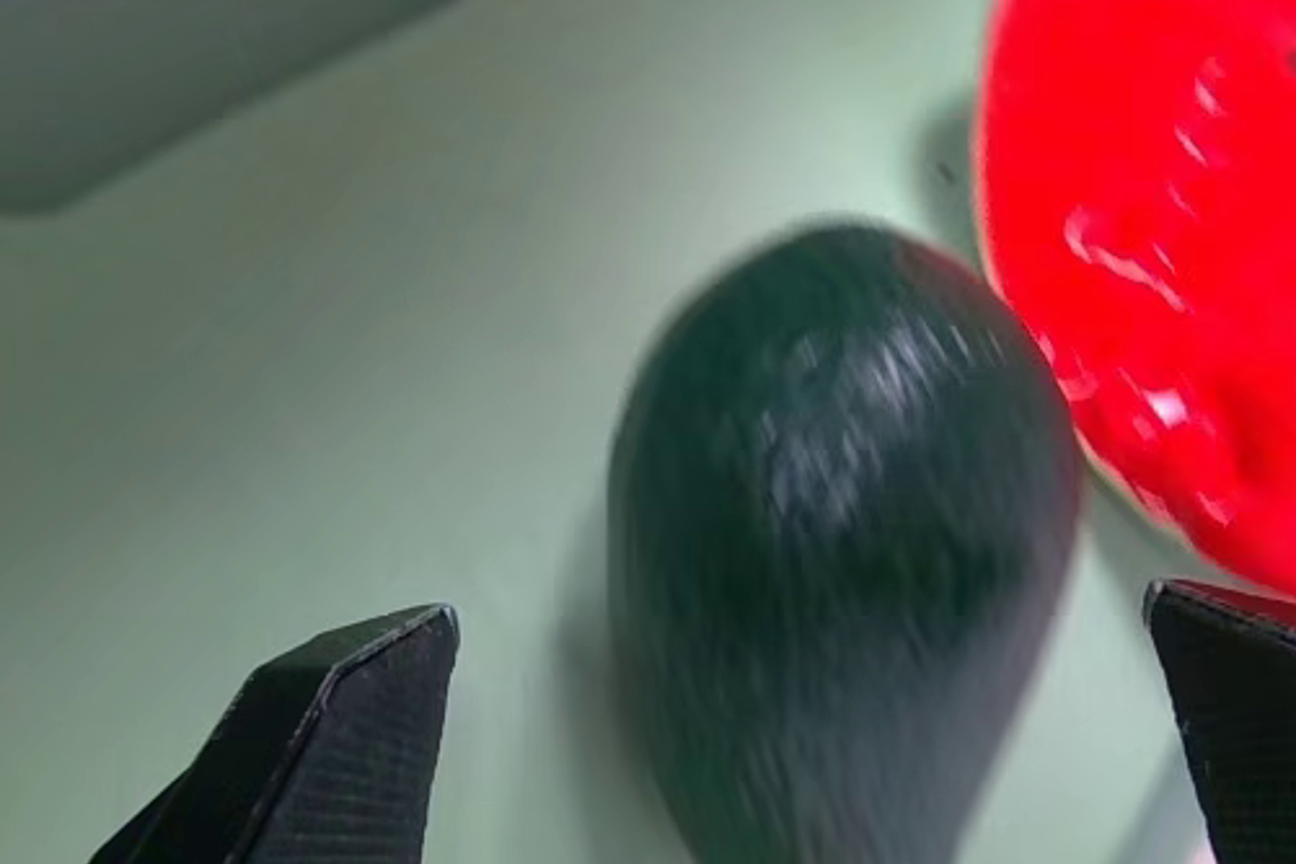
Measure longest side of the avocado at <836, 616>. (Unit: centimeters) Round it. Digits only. 7
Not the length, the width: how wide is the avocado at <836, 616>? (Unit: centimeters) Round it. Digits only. 5
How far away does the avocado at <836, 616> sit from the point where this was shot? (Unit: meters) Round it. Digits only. 0.10
